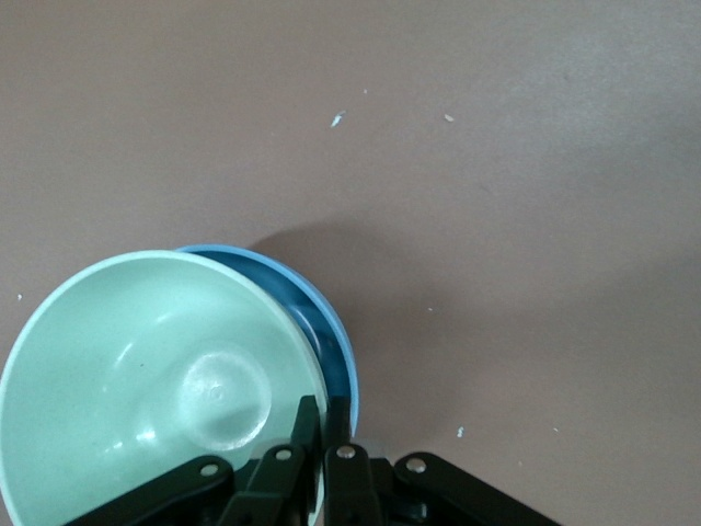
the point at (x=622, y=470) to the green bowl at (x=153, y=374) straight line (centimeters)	23.6
